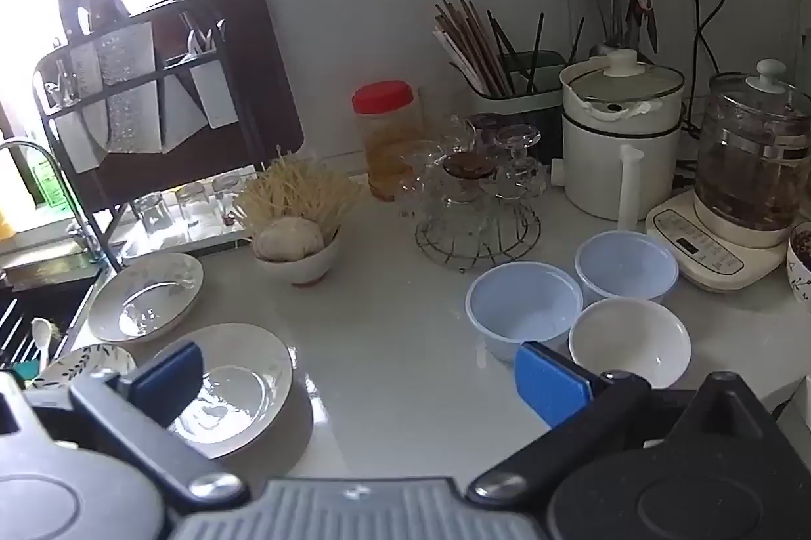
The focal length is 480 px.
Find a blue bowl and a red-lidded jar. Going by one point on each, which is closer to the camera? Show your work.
Blue bowl: pixel (616, 263), depth ≈ 50.1 cm
Red-lidded jar: pixel (386, 106), depth ≈ 68.9 cm
Depths: 50.1 < 68.9
Answer: blue bowl
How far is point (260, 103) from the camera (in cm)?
69.8
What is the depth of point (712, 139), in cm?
44.7
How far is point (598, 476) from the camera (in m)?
0.053
